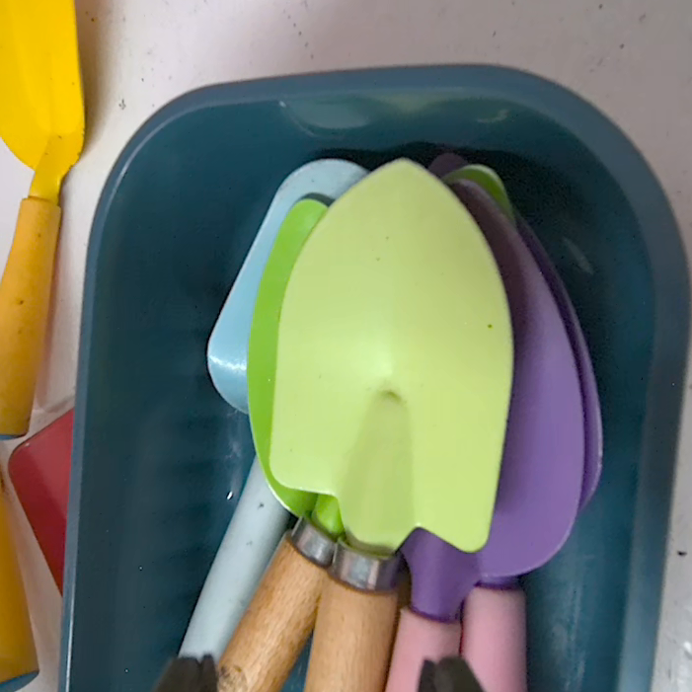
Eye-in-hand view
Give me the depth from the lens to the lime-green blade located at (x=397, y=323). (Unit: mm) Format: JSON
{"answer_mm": 184}
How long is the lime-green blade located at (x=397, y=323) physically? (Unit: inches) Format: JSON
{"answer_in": 4.0}
